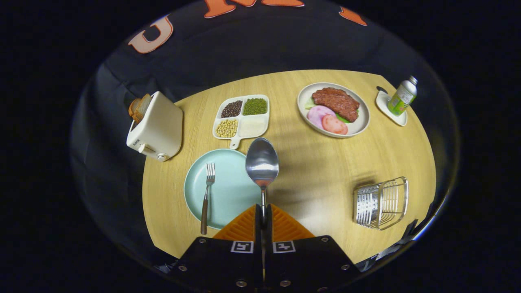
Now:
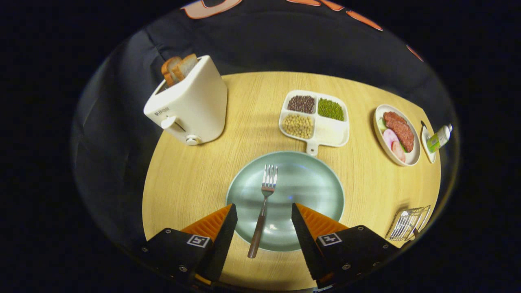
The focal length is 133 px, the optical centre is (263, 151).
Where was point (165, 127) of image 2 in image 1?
[140, 152]
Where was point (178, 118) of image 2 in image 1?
[147, 144]
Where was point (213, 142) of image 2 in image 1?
[177, 154]
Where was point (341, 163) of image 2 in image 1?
hidden
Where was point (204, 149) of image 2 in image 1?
[173, 161]
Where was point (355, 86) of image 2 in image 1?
[288, 76]
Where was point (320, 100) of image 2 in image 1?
[247, 101]
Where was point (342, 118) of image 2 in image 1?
[264, 111]
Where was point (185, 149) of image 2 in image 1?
[162, 165]
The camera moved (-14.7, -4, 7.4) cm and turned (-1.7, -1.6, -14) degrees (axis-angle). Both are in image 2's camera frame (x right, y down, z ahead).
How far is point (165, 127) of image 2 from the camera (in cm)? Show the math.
In image 1: (140, 152)
Lens distortion: too large to triangulate
Depth by eye ≈ 17.5 cm
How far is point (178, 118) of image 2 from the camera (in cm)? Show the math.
In image 1: (147, 144)
Lens distortion: too large to triangulate
Depth by eye ≈ 19.0 cm
